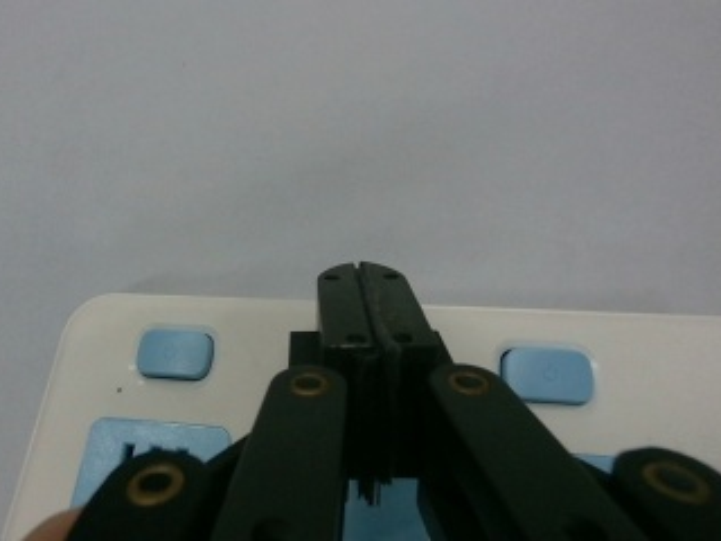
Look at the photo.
1. What's the z-distance of the spot at (x=226, y=156) from the camera?
Around 0.176 meters
2. Estimate the distance from the camera to the spot at (x=426, y=341).
Around 0.080 meters
3. Distance between the spot at (x=174, y=46) and the spot at (x=348, y=334) please
Around 0.175 meters
4. what is distance of the spot at (x=348, y=334) to the camera
Around 0.081 meters
5. Work out whether the spot at (x=174, y=46) or the spot at (x=305, y=512) is the more distant one.
The spot at (x=174, y=46)
6. What distance is the spot at (x=14, y=68) from the camera at?
Around 0.199 meters
7. How much distance separates the camera from the spot at (x=654, y=39)?
Around 0.187 meters
8. What's the as-the-crow-flies distance from the spot at (x=305, y=512) to the spot at (x=226, y=156)?
Around 0.150 meters
